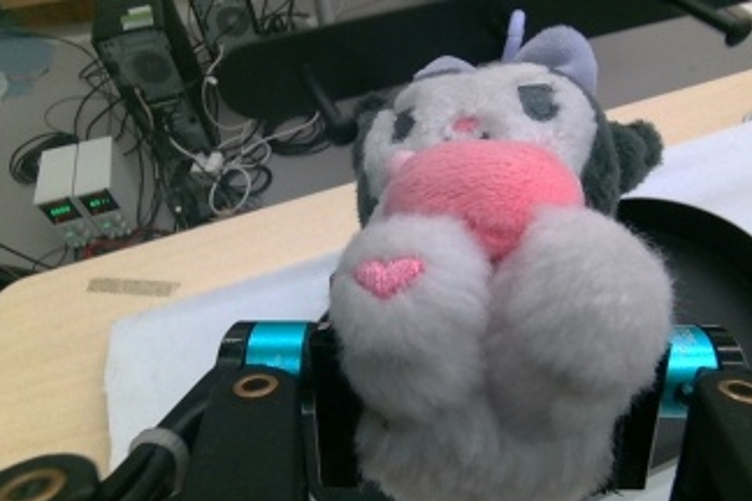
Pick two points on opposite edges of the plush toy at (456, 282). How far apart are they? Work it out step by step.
True size: about 4.4 cm
Opposite edges: (333, 291), (662, 269)
Size in the image = sqrt((662 - 333)^2 + (291 - 269)^2) = 330 px
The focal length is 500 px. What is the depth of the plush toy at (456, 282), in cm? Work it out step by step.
Distance from the camera = focal length * true size / size in the image = 500 * 4.4 / 330 = 6.7 cm
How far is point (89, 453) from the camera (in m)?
0.285
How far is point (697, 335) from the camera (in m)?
0.085
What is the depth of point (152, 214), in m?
1.288
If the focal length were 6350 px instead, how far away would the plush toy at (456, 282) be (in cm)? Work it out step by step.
Distance from the camera = focal length * true size / size in the image = 6350 * 4.4 / 330 = 84.7 cm
